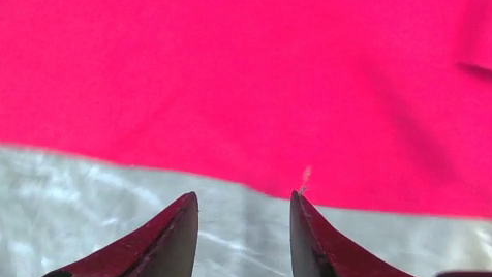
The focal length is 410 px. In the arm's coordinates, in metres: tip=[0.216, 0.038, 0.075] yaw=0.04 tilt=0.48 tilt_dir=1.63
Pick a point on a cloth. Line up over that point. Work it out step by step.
Cloth: pixel (385, 54)
Where the gripper would land: (248, 139)
Gap right in the picture ≈ 0.065 m
Gap up in the picture ≈ 0.044 m
Picture right, in the arm's axes = (cos(yaw), sin(yaw)) = (cos(0.04), sin(0.04)) = (0.999, 0.040)
Picture up, in the arm's axes = (-sin(yaw), cos(yaw)) = (-0.040, 0.999)
Move = gap right × picture right + gap up × picture up = 0.065 × (0.999, 0.040) + 0.044 × (-0.040, 0.999) = (0.063, 0.047) m
Target = tip + move = (0.216, 0.038) + (0.063, 0.047) = (0.279, 0.085) m
Length of the move = √(0.063² + 0.047²) = 0.079 m
Lined up already (within 0.02 m)? 0.079 ≥ 0.02, so no
